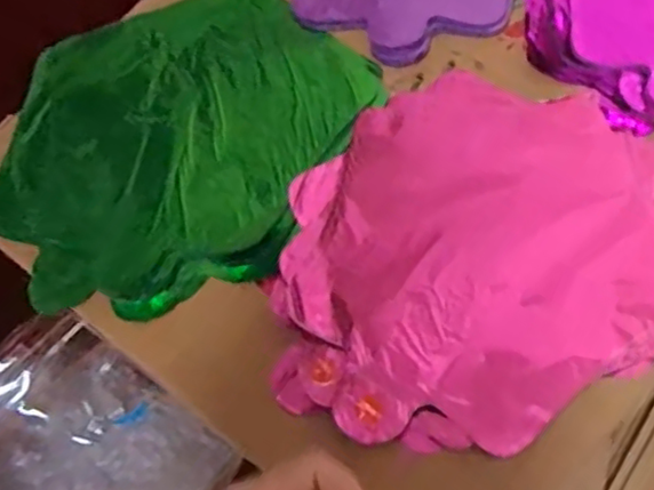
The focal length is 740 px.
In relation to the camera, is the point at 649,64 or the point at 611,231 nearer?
the point at 611,231

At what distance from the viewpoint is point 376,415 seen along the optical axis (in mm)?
409

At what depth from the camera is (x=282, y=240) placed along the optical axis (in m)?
0.48

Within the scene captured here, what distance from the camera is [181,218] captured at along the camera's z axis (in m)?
0.49

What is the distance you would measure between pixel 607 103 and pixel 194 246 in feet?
0.97

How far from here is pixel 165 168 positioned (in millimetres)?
516

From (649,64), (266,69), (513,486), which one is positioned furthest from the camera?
(266,69)

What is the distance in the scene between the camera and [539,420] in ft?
1.32

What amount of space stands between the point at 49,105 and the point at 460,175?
1.037ft

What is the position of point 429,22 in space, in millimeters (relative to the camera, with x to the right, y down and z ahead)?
(78, -170, 546)

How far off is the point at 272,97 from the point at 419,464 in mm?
274

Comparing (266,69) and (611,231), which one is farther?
(266,69)

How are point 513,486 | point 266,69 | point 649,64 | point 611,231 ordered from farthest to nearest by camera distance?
point 266,69, point 649,64, point 611,231, point 513,486

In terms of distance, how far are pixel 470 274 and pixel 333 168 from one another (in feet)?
0.41

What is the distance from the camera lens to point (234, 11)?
59.3 centimetres

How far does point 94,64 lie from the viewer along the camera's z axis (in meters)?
0.58

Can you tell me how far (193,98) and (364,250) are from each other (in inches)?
7.23

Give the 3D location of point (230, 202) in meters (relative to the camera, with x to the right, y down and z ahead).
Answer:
(-0.062, -0.028, 0.493)

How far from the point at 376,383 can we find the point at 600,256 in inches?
6.06

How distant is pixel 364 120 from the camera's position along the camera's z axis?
516 millimetres

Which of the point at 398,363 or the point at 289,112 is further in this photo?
the point at 289,112

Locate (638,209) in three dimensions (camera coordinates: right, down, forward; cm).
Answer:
(19.5, -2.2, 44.4)

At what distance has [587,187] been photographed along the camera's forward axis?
0.46 m
